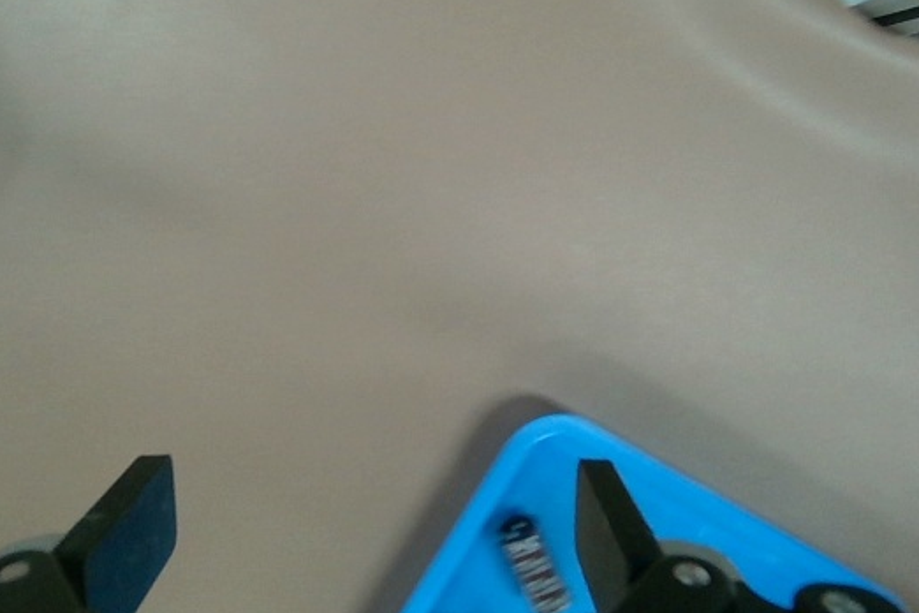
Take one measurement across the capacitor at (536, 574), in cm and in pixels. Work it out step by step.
Real size ≈ 6.7 cm
Edge pixels: (510, 518), (554, 612)
Size in the image = √((554 − 510)² + (612 − 518)²) = 104 px
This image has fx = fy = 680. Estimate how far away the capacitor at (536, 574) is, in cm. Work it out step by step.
Depth = focal length × real size ÷ size in the image = 680 × 6.7 ÷ 104 = 43.8 cm
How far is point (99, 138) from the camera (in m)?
0.414
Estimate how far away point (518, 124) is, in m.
0.440
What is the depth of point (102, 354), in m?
0.428
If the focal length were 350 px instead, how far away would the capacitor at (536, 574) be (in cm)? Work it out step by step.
Depth = focal length × real size ÷ size in the image = 350 × 6.7 ÷ 104 = 22.5 cm
